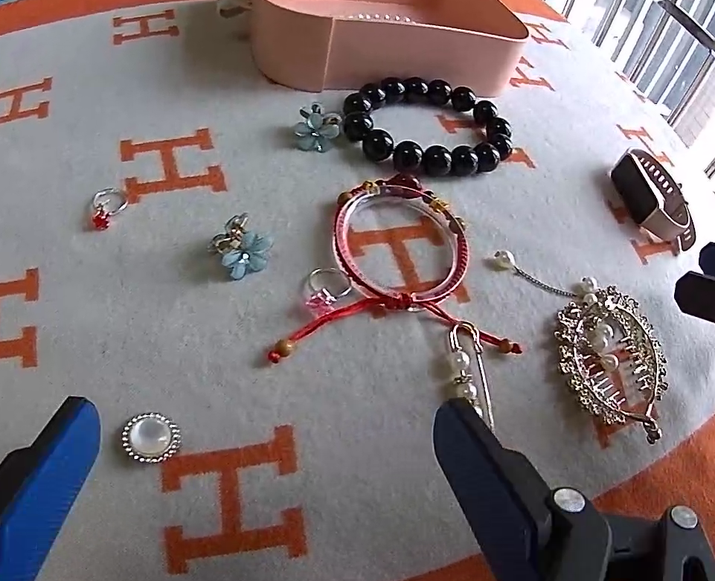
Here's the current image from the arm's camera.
(1) From the camera, how far is pixel (611, 133)? [centimeters] Leave out the unit.
Solution: 29.4
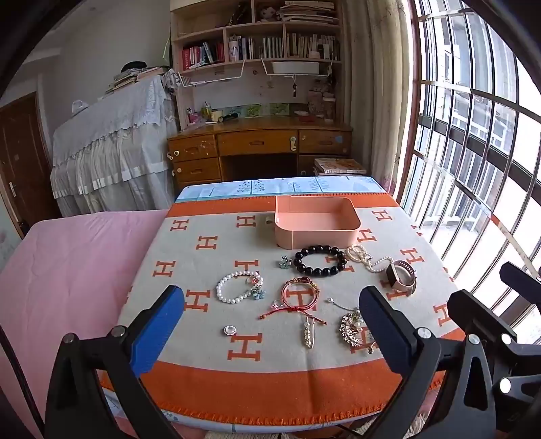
(2) From the camera, how far is pixel (166, 195)? [centimeters] Leave out the unit.
Solution: 136.5
